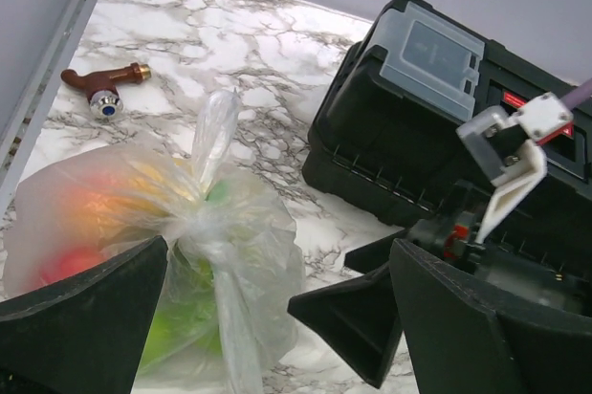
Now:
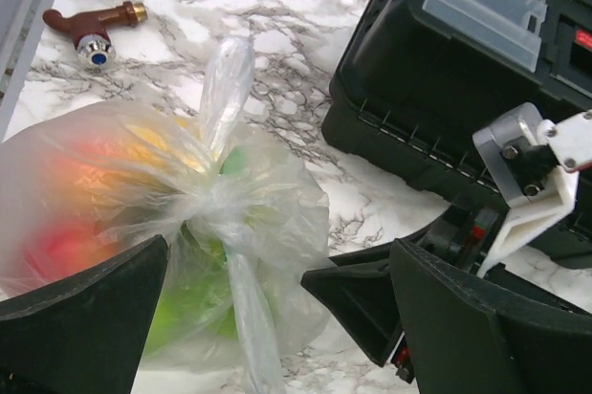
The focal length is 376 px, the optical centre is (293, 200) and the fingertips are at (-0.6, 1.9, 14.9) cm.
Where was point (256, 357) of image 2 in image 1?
[238, 366]
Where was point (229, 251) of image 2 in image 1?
[215, 269]
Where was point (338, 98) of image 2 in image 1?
[315, 144]
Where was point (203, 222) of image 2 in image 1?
[191, 243]
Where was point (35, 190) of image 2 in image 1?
[51, 215]
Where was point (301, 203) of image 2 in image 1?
[273, 225]
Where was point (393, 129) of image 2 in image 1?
[362, 170]
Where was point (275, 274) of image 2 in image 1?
[255, 291]
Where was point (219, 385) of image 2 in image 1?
out of view
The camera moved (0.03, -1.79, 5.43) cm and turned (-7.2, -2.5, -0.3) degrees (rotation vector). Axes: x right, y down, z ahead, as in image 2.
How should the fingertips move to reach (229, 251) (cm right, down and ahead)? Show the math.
Match in image 1: (215, 269)
Lens distortion: small
Corrected for the turn = (215, 269) rotated by (7.2, 2.5, 0.3) degrees = (233, 220)
Disparity in y = 220 - 251 = -31 px
Pixels from centre = 220 - 200 = 20 px
Depth = (focal length × move down - pixels from centre × move ahead) / disparity = (376 × (-1.79) - 20 × 5.43) / (-31) = (-673.04 - 108.6) / (-31) = -781.64 / (-31) = 25.2 cm
Right of the camera = (x - centre x) × depth / focal length = (229 - 293) × 25.2 / 376 = -4.3 cm
Down from the camera = (y - centre y) × depth / focal length = (251 - 200) × 25.2 / 376 = 3.4 cm
From the fingertips = (right, down, depth) - fingertips = (-4.3, 3.4, 25.2) - (-0.6, 1.9, 14.9) = (-3.7, 1.5, 10.3) cm
Between the fingers? no
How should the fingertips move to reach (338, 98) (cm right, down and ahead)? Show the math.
Match in image 1: (315, 144)
Lens distortion: small
Corrected for the turn = (315, 144) rotated by (7.2, 2.5, 0.3) degrees = (333, 94)
Disparity in x = 333 - 338 = -5 px, too small to triangulate
Estimated depth ≈ 36.7 cm
Right of the camera = (x - centre x) × depth / focal length = (338 - 293) × 36.7 / 376 = 4.4 cm
Down from the camera = (y - centre y) × depth / focal length = (98 - 200) × 36.7 / 376 = -10.0 cm
From the fingertips = (right, down, depth) - fingertips = (4.4, -10.0, 36.7) - (-0.6, 1.9, 14.9) = (5.0, -11.9, 21.8) cm
Between the fingers? no
